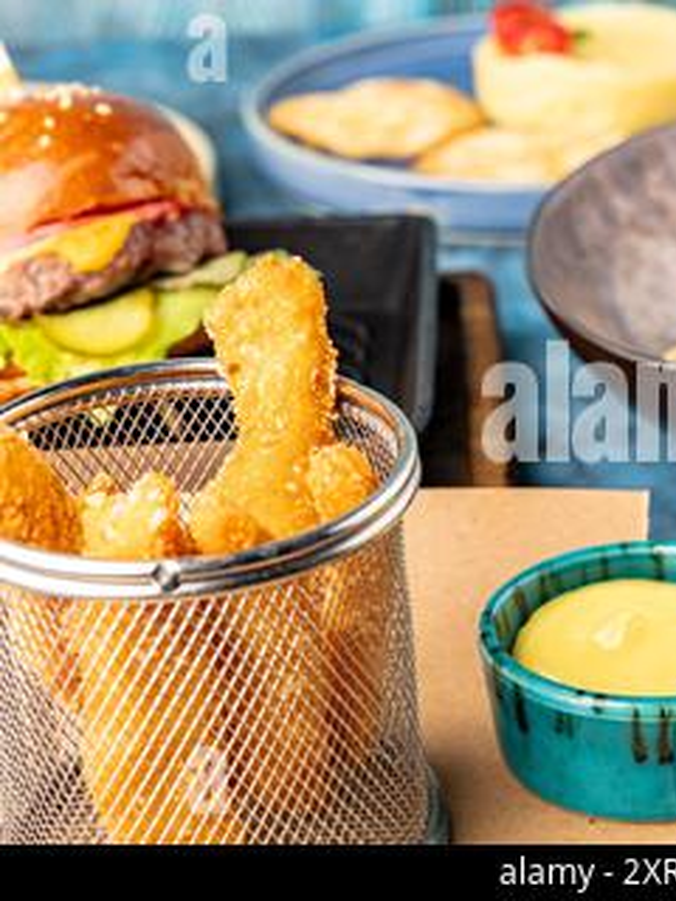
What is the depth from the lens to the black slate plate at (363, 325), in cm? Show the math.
Opposite edges: (418, 215), (418, 433)
Physical size across the view ≈ 7.7 cm
Apparent size = 433 − 215 = 218 px
Focal length ≈ 2620 px
Depth = focal length × physical size / apparent size = 2620 × 7.7 / 218 = 92.5 cm
